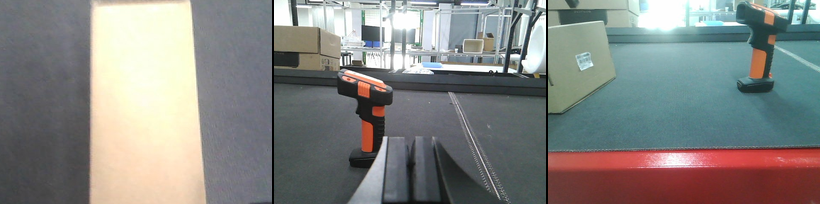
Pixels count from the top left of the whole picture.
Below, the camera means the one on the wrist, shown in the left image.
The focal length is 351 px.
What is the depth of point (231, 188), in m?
0.30
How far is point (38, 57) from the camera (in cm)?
30.4
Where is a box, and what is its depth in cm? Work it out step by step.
Location: (145, 147)
Endpoints: (90, 154), (201, 154)
Span in pixels = 201 − 90 = 111 px
Physical span ≈ 5.0 cm
Depth = focal length × physical span ÷ span in pixels = 351 × 5.0 ÷ 111 = 15.8 cm
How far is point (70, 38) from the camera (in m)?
0.31
